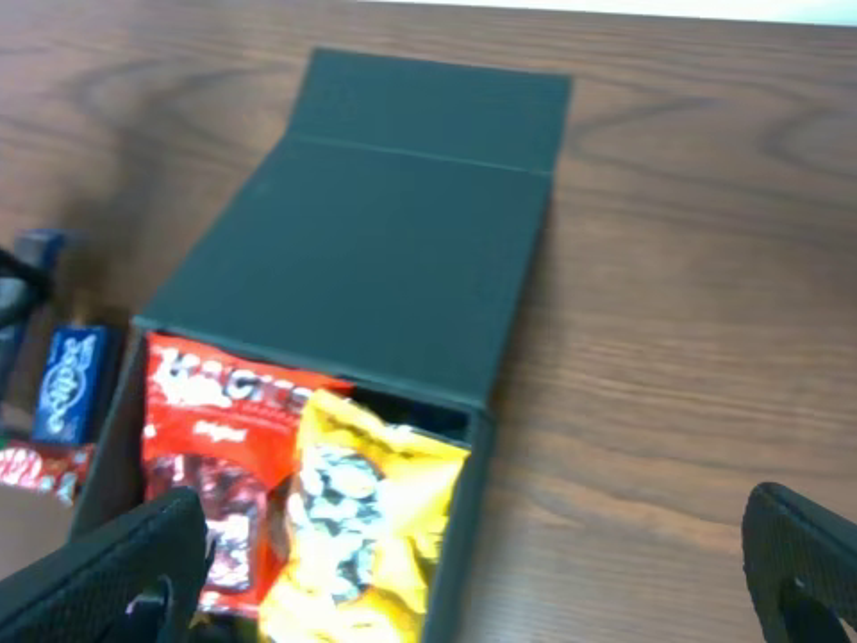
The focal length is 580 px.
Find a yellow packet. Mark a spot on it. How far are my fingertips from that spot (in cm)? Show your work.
Where the fingertips would meet: pixel (464, 531), depth ≈ 9.5 cm
Yellow packet: pixel (377, 472), depth ≈ 28.0 cm
Ahead = object depth − fingertip depth = 28.0 − 9.5 = 18.5 cm
Right of the fingertips ≈ -4.2 cm
Down from the fingertips ≈ 4.0 cm
Distance = √(ahead² + right² + down²) = √(18.5² + (-4.2)² + 4.0²) = 19.4 cm
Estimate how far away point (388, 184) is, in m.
0.38
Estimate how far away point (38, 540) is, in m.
0.38
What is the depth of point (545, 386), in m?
0.36
